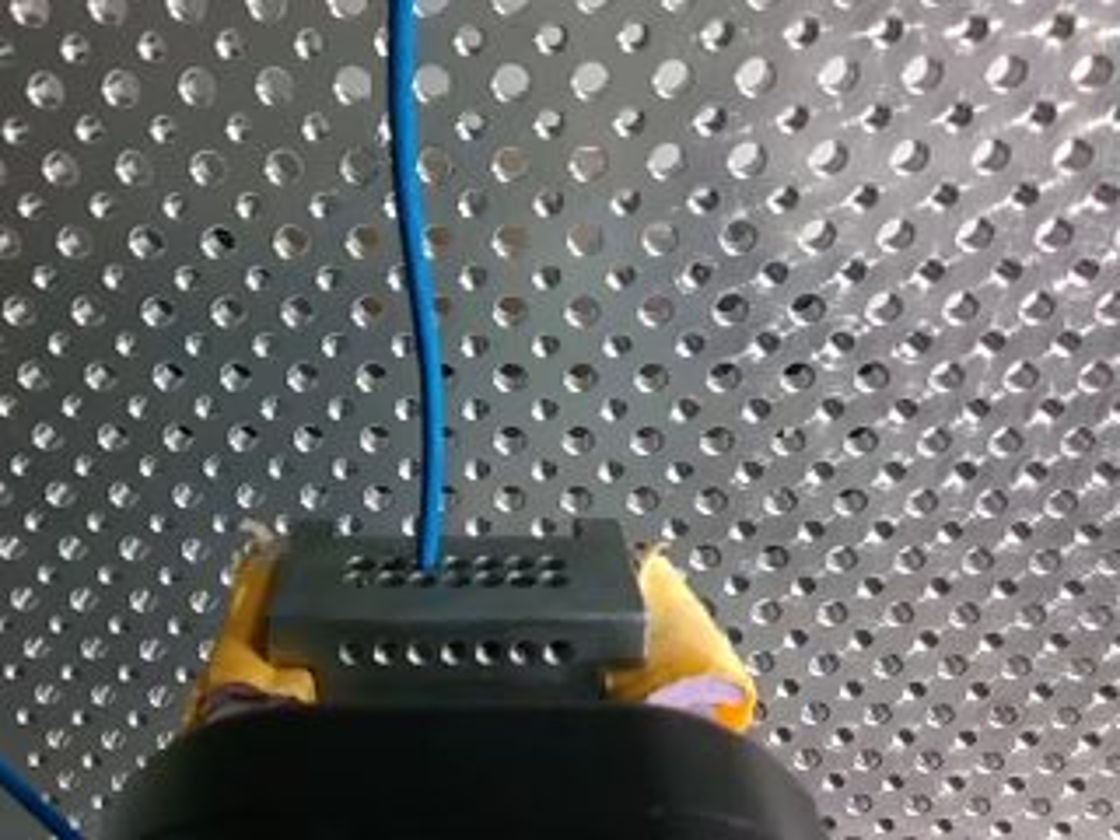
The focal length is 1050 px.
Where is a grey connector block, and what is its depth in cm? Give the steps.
Location: (502, 628)
Endpoints: (267, 614), (642, 609)
Apparent size = sqrt((642 - 267)^2 + (614 - 609)^2) = 375 px
Real size: about 4.1 cm
Depth = focal length * real size / apparent size = 1050 * 4.1 / 375 = 11.5 cm
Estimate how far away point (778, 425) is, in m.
0.304
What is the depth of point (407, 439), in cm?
31.4
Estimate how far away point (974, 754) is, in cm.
35.5
